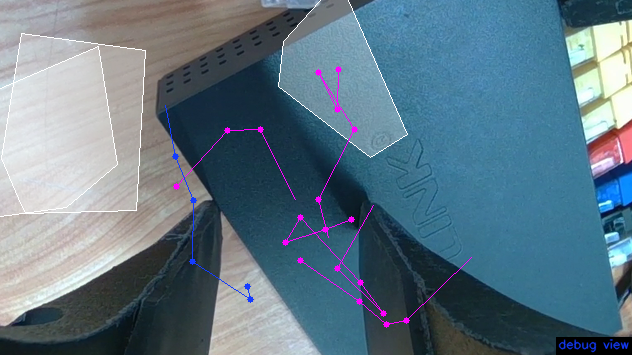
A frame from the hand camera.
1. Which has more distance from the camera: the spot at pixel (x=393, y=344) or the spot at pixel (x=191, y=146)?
The spot at pixel (x=191, y=146).
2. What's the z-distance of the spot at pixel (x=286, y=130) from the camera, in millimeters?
134 millimetres.
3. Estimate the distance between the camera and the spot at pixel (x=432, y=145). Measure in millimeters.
146 millimetres.
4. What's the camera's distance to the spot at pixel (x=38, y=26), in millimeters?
131 millimetres.
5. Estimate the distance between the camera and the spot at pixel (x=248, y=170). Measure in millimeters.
137 millimetres.
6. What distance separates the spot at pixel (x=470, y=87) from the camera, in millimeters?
140 millimetres.
